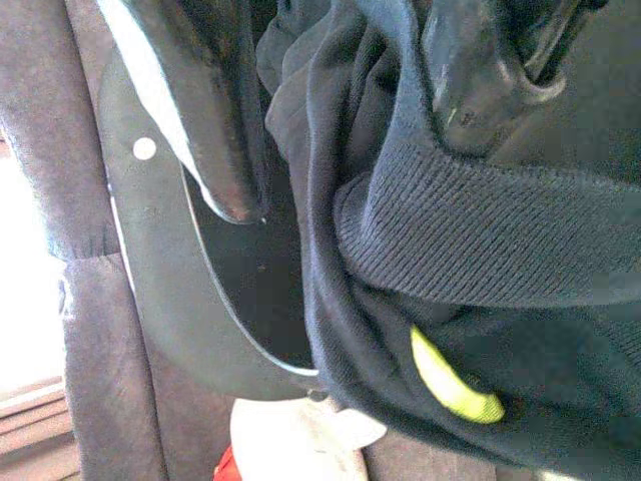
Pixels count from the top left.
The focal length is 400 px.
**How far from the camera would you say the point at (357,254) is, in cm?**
8.0

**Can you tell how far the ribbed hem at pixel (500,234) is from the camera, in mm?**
64

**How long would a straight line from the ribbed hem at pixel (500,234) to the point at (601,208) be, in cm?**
1.7

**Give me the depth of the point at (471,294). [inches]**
2.8

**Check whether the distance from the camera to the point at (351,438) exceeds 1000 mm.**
No

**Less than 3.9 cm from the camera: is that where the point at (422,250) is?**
No

